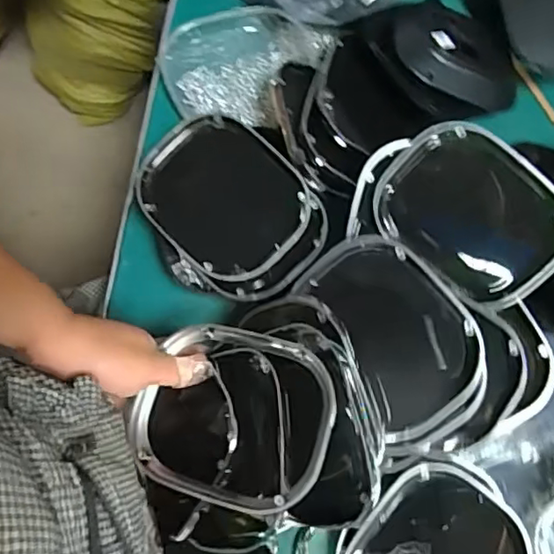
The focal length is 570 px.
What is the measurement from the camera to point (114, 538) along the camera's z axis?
30.3cm

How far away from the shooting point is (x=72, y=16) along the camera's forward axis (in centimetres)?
111.9

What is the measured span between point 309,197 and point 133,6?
30.04 inches

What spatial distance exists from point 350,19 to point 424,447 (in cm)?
38.5

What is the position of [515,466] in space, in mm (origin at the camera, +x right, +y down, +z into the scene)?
(203, 161, 496)

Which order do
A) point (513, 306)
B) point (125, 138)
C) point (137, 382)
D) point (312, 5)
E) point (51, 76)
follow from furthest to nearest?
point (125, 138) → point (51, 76) → point (312, 5) → point (513, 306) → point (137, 382)

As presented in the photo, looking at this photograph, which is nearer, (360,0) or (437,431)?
(437,431)

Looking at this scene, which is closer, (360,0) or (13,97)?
(360,0)

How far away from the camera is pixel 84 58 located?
121.2 cm

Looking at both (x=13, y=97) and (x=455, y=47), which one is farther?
(x=13, y=97)

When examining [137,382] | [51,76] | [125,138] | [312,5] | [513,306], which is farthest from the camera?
[125,138]

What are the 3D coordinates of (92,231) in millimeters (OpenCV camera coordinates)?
(-503, -124, 1560)

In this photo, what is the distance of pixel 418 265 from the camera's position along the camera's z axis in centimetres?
43.4

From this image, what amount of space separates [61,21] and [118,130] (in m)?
0.321

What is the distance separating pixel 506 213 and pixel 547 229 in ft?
0.122

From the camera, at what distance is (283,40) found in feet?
1.890

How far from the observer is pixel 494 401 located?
0.434m

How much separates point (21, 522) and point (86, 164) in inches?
54.62

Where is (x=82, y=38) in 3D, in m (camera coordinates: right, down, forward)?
(-0.400, -0.490, 1.164)

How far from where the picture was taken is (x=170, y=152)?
19.49 inches

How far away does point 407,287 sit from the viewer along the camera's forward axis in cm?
92.0

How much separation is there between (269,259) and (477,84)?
257 mm

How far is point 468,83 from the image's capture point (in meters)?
0.527
